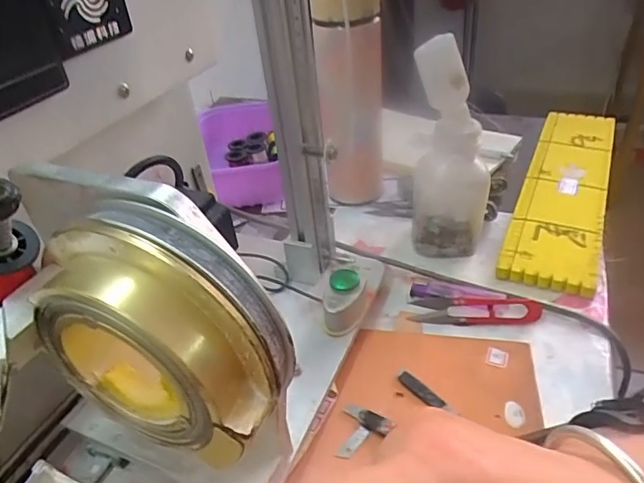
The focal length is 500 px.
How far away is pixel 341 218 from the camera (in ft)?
1.768

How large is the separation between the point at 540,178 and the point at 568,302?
0.598 ft

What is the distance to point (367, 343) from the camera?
39.9 cm

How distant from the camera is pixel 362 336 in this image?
1.330ft

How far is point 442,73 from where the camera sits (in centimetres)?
39.3

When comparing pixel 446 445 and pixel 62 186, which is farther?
pixel 62 186

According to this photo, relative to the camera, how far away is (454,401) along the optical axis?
35.1 cm

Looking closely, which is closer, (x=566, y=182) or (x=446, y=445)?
(x=446, y=445)

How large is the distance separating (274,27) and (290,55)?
20mm

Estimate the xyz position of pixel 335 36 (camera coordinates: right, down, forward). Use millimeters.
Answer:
(12, -181, 444)

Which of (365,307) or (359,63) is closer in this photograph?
(365,307)

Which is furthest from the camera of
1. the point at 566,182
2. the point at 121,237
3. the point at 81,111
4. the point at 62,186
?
the point at 566,182

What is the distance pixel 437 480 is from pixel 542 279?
332mm

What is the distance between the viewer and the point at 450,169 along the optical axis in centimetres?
42.5

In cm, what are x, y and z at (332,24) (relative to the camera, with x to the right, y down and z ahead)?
(0.9, -18.6, 43.0)

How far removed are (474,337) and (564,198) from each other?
0.216 m

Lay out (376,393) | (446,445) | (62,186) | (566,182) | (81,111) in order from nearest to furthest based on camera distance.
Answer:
1. (446,445)
2. (62,186)
3. (81,111)
4. (376,393)
5. (566,182)

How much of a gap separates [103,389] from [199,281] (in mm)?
91

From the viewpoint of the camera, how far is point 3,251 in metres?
0.200

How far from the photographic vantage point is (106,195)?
0.681 feet

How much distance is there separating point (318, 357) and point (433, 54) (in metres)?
0.245

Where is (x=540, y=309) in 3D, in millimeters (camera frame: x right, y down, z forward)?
(177, 55, 407)

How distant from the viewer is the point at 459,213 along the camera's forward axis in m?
0.448
